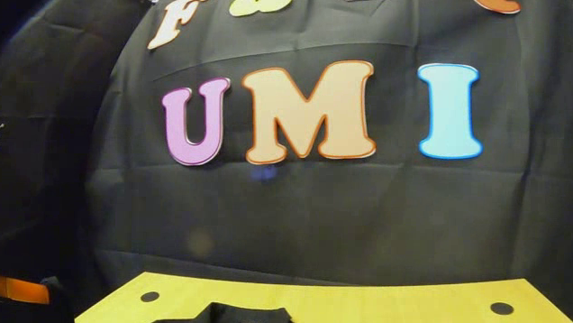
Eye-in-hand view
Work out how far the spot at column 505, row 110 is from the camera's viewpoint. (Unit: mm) 619
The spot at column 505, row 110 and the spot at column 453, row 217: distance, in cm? 36.5
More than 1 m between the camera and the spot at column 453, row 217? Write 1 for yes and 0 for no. 0
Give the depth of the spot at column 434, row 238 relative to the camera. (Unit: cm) 67.1
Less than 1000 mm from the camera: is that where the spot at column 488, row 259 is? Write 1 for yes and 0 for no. 1
